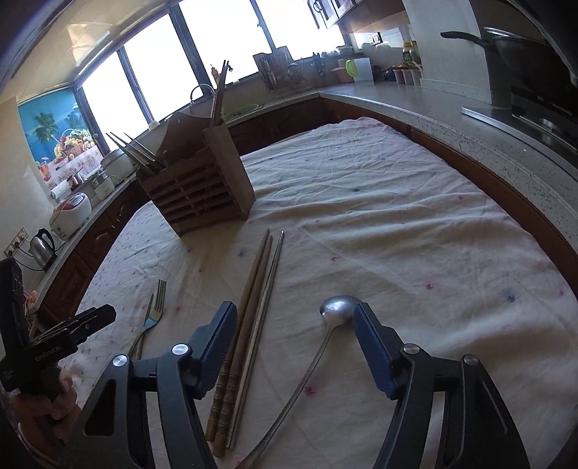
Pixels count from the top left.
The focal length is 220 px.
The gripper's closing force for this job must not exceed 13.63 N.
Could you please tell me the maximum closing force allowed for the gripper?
The maximum closing force allowed is 13.63 N.

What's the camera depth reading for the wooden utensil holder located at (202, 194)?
28.7cm.

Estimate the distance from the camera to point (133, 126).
155.7cm.

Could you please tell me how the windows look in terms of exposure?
Very bright and overexposed.

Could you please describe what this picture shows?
A kitchen with long, thin utensils and a brown slatted holder on a pale, cloth-like surface, with black gripper parts in the foreground and counters and bright windows behind.

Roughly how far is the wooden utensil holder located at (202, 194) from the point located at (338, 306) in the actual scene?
23.6cm.

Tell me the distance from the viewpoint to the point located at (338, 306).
16.0cm.

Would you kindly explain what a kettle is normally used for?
It is normally used for boiling water.

